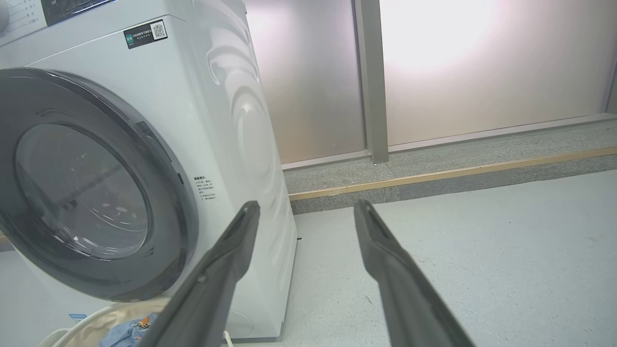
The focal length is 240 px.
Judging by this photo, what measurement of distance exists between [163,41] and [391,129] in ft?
3.964

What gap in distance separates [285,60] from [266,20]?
207mm

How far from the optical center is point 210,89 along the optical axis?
42.9 centimetres

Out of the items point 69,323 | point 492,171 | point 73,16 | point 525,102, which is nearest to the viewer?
point 73,16

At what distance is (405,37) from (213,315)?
1388mm

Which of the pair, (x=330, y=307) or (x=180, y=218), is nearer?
(x=180, y=218)

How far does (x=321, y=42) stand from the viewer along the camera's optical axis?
1.203 metres

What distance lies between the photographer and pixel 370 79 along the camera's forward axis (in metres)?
1.166

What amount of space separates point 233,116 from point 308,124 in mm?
881

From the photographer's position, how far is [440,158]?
1.224 meters

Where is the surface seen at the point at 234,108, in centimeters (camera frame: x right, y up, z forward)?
(-15.9, 14.0, 52.9)

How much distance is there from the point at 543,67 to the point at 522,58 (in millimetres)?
143

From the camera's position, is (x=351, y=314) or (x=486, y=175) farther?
(x=486, y=175)

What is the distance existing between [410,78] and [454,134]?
424 mm

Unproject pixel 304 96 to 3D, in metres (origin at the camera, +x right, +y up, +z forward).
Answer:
(-0.009, 0.413, 1.305)

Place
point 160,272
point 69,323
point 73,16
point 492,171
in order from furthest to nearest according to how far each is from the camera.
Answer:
1. point 492,171
2. point 69,323
3. point 160,272
4. point 73,16

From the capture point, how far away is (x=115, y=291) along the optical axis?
51.9 centimetres

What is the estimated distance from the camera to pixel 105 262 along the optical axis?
527mm

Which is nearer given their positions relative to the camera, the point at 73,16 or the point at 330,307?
the point at 73,16

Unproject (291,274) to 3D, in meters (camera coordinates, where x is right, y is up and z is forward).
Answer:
(-0.051, -0.361, 0.826)

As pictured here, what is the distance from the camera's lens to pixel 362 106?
1321mm

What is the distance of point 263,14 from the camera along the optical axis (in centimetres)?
116.2

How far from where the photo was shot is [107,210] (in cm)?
52.6
